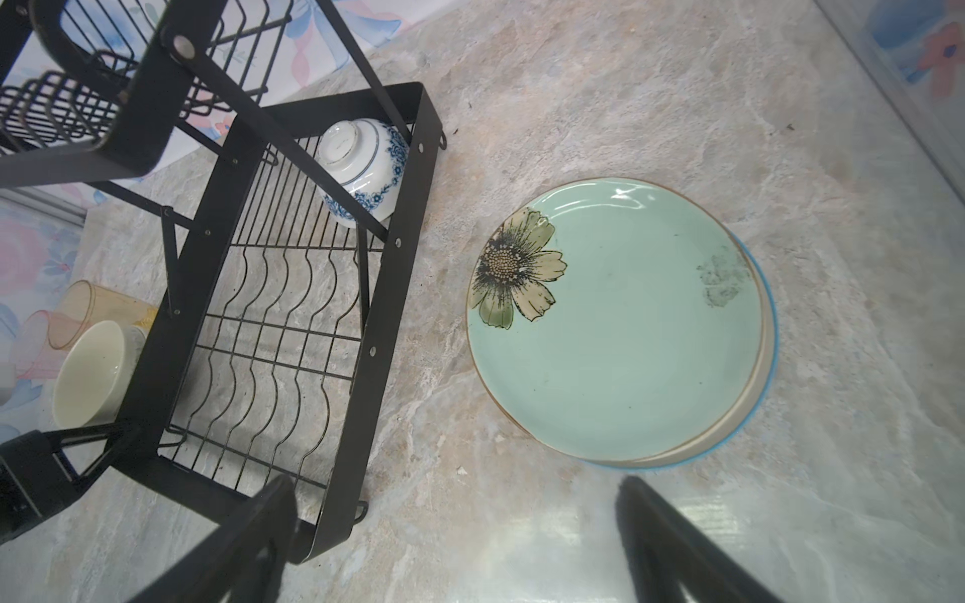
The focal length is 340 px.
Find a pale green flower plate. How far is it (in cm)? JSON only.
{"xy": [621, 321], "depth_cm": 26.2}
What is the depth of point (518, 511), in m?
0.269
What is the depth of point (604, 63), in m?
0.347
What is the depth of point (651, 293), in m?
0.259
